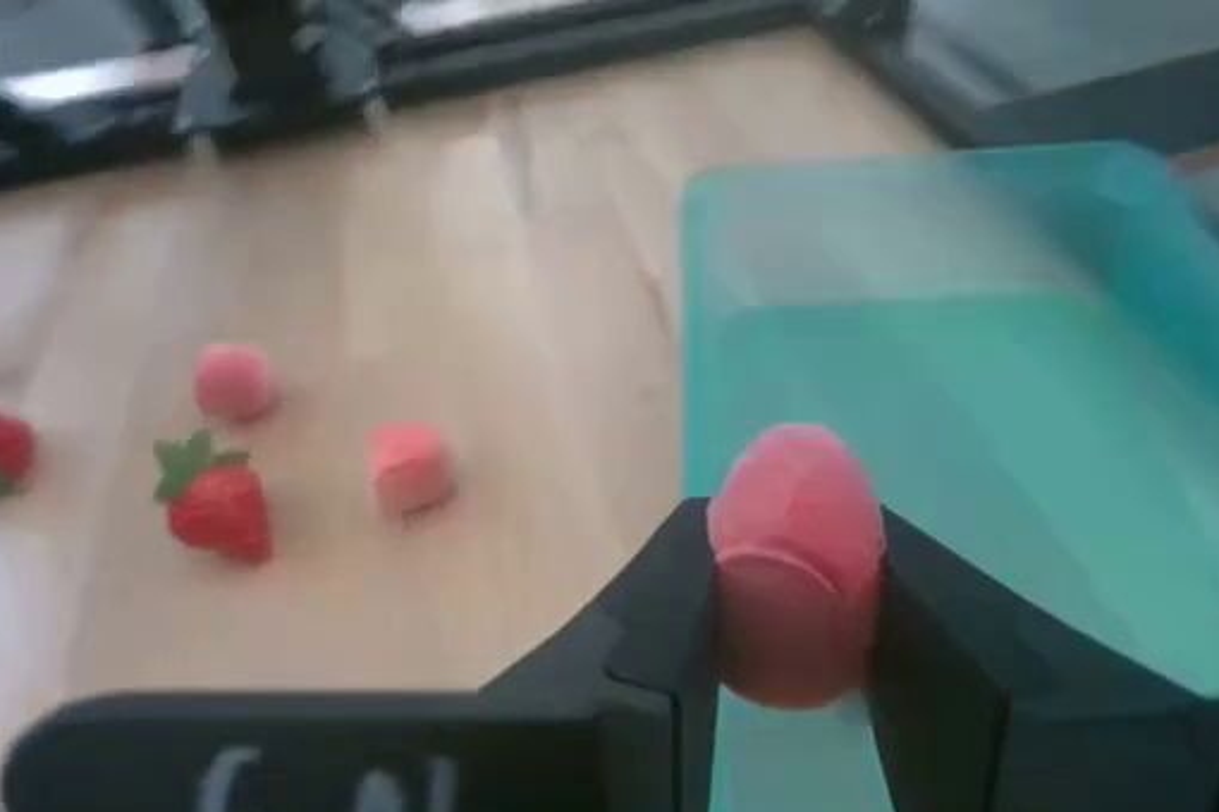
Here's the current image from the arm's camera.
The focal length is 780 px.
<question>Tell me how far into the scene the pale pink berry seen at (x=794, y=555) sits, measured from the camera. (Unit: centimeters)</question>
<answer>about 8.4 centimeters</answer>
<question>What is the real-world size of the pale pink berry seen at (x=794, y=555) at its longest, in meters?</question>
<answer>about 0.036 meters</answer>
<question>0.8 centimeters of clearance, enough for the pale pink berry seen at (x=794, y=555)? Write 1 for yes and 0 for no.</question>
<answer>0</answer>
